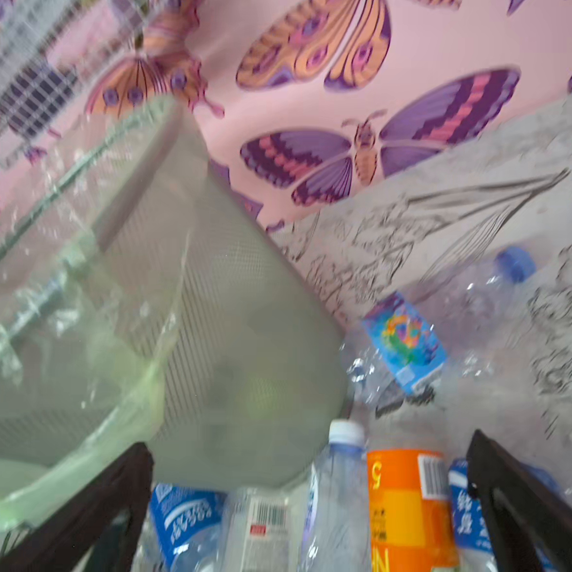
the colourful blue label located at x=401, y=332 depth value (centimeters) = 28.5
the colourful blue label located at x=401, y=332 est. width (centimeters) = 4.8
